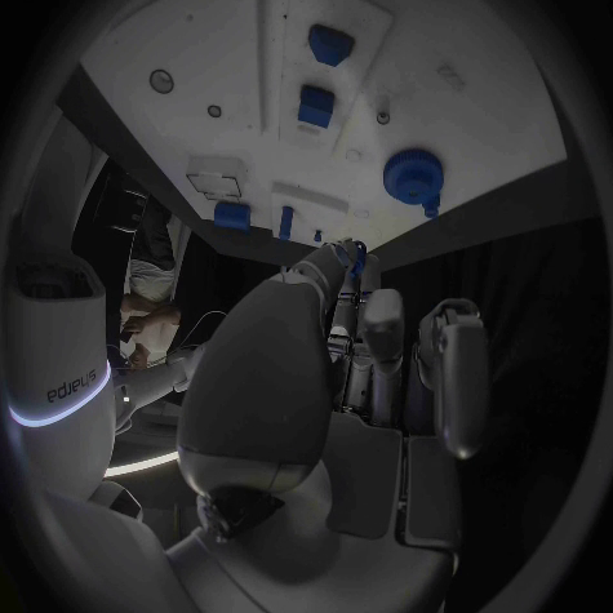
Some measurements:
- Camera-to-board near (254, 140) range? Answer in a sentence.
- From where the picture was taken, the board near (254, 140) is about 14 centimetres away.
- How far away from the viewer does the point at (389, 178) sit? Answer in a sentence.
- In this image, the depth of the point at (389, 178) is roughly 15 centimetres.
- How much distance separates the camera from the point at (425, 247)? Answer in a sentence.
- The distance from the camera to the point at (425, 247) is 28 centimetres.
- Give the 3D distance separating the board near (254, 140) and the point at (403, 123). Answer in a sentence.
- From the board near (254, 140) to the point at (403, 123) it is 13 centimetres.
